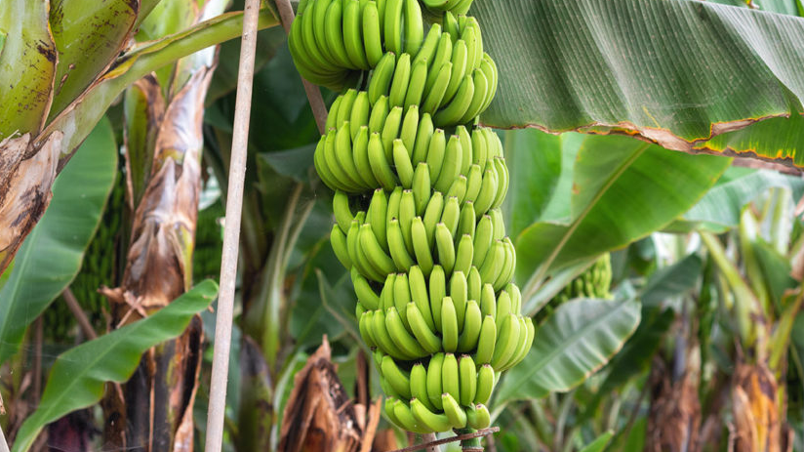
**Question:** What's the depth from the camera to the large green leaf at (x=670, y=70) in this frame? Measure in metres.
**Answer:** 1.859m

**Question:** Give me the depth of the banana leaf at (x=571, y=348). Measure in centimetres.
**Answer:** 302.3cm

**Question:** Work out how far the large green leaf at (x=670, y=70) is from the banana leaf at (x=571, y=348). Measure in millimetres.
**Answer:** 1380mm

